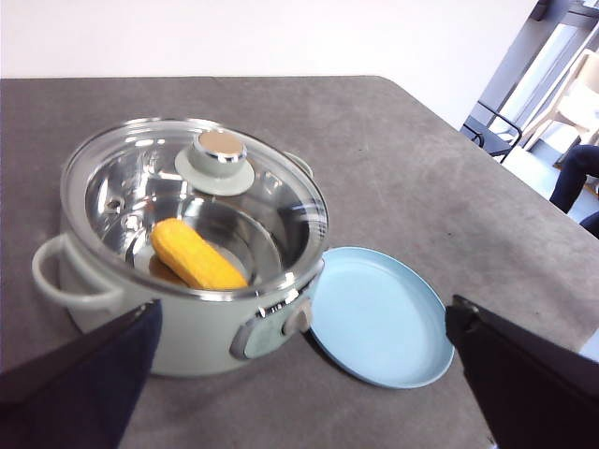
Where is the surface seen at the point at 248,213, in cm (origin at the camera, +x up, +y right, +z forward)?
(1.3, -6.7, 49.1)

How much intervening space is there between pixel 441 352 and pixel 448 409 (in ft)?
0.207

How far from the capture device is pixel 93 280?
0.321 metres

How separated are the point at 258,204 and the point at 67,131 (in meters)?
0.331

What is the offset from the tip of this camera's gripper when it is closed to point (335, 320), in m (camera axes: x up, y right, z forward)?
(-0.086, 0.035, 0.371)

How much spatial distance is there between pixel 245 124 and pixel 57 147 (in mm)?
305

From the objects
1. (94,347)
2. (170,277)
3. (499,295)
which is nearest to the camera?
(94,347)

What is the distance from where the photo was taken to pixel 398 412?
0.448m

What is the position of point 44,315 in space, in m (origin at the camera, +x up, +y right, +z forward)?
(-0.087, -0.253, 0.413)

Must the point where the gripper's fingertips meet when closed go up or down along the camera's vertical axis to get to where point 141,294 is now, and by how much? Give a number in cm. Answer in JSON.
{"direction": "down", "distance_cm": 2.4}

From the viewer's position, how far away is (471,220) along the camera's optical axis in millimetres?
772

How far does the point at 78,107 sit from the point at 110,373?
2.204 ft

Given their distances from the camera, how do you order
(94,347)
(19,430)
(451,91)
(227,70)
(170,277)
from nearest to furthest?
(19,430), (94,347), (170,277), (227,70), (451,91)

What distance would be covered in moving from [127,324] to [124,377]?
0.013m

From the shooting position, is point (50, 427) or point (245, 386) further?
point (245, 386)

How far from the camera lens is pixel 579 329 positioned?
0.642m

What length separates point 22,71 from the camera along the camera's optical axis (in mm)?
678

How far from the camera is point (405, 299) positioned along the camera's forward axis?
1.848ft

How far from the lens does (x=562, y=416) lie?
0.085m

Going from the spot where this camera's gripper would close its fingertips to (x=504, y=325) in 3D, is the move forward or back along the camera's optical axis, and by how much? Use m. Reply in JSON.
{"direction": "back", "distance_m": 0.023}

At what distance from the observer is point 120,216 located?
402 millimetres

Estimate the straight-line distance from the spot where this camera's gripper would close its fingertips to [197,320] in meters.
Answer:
0.220

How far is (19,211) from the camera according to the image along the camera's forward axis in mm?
492

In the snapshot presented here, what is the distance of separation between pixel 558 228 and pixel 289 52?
2.208 ft

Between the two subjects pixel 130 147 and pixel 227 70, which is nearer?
pixel 130 147

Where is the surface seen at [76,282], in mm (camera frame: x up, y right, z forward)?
(-46, -185, 343)

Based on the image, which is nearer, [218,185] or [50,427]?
[50,427]
